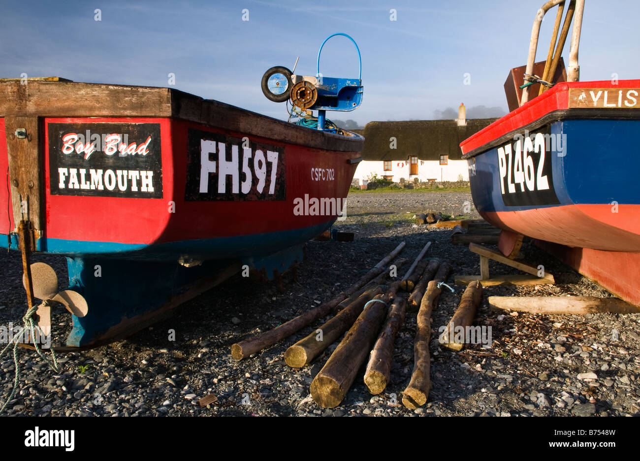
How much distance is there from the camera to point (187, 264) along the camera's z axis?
134 inches

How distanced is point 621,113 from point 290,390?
279 centimetres

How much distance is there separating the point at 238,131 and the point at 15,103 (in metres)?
1.49

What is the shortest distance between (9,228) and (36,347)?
0.89 metres

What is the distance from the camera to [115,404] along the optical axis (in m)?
2.69

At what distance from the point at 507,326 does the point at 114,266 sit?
3.26 metres

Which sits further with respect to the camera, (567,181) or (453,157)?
(453,157)

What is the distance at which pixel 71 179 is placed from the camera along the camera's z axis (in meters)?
3.00

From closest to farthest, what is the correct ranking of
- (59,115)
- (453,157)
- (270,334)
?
(59,115), (270,334), (453,157)

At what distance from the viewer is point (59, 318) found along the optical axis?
4133 mm

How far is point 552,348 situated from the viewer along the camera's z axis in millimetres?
3307

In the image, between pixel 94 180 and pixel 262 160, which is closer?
pixel 94 180

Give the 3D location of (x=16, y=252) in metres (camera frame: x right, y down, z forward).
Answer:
(-4.62, 0.34, 6.79)

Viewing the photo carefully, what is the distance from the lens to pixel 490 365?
309 centimetres

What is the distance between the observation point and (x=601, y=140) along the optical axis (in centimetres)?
296

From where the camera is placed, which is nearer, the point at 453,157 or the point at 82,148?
the point at 82,148

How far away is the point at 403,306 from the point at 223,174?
194cm

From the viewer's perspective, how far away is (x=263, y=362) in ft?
10.7

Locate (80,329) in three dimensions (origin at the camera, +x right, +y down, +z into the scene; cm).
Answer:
(-177, 73, 330)

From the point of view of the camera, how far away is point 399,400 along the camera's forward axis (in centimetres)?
266

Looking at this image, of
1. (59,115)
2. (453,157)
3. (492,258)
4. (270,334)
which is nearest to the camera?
(59,115)

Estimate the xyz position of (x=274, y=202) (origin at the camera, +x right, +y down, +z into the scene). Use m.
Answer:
(-0.41, -0.26, 4.03)

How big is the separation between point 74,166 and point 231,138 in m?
1.08
